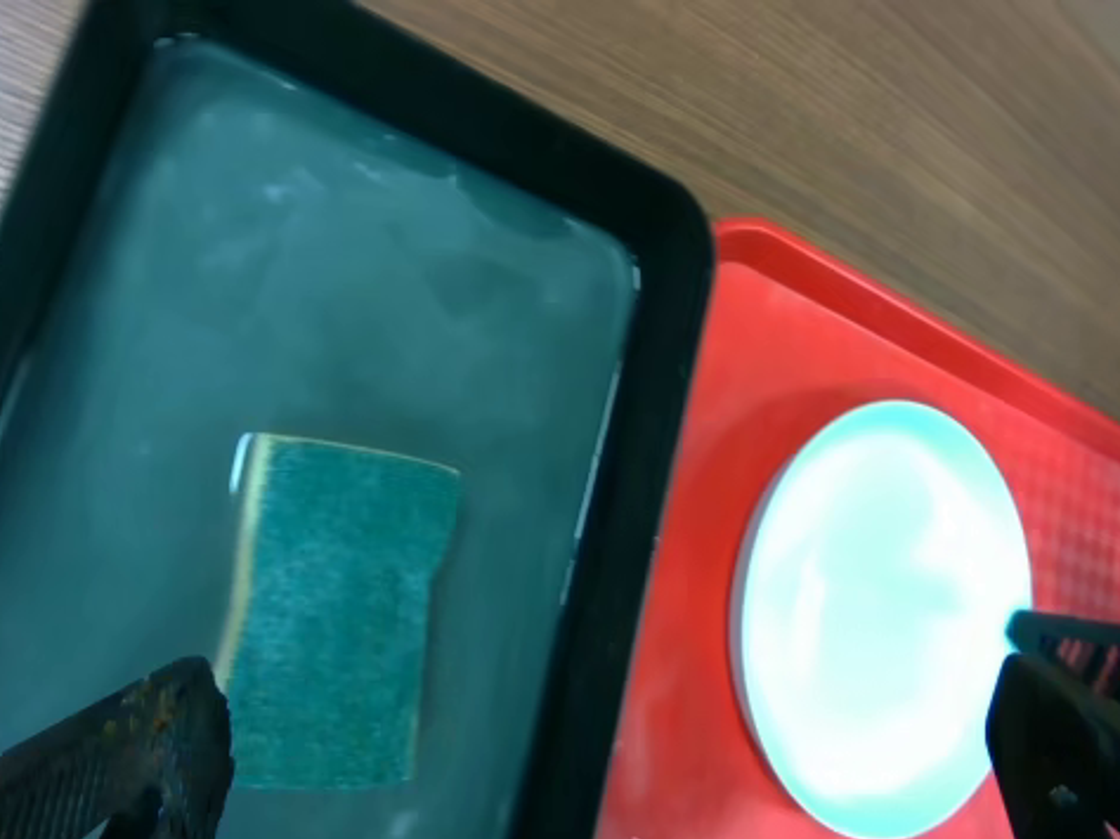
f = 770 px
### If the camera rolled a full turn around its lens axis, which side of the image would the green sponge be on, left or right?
left

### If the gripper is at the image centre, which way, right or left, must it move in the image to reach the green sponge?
left

